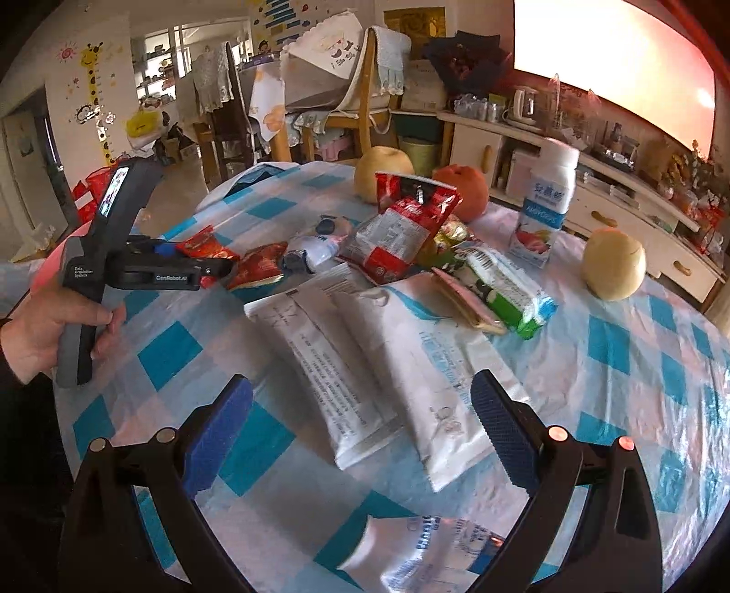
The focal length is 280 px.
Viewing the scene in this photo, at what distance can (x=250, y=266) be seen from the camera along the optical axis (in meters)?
0.24

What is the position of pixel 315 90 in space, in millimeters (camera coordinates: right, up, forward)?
(-242, 1110, 1173)

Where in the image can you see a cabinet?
(616, 205)

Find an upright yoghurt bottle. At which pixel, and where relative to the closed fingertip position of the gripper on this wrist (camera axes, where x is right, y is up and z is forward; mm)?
(548, 201), offset (182, 131, 87)

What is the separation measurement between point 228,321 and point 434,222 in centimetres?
20.2

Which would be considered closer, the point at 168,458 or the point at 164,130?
the point at 168,458

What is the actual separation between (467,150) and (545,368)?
51.35 inches

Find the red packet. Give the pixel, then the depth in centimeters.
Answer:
(201, 244), 26.8 centimeters

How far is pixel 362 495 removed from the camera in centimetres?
12.9

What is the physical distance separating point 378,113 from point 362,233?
1.40m

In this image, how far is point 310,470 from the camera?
5.50 inches

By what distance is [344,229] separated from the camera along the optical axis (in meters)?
0.29

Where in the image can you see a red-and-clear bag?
(402, 228)

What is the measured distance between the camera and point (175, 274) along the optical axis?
7.47 inches

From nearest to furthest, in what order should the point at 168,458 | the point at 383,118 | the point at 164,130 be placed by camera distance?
the point at 168,458 < the point at 383,118 < the point at 164,130

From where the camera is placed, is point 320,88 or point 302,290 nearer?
point 302,290

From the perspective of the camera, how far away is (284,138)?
1.29 metres

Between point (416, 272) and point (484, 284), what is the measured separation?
0.06m

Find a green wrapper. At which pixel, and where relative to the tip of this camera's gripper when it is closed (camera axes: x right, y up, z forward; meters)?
(507,292), offset (0.119, 0.041, 0.079)

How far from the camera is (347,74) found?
1.00 m

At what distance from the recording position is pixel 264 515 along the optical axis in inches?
4.62

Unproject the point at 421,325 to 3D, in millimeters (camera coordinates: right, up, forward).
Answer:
(39, -17, 175)
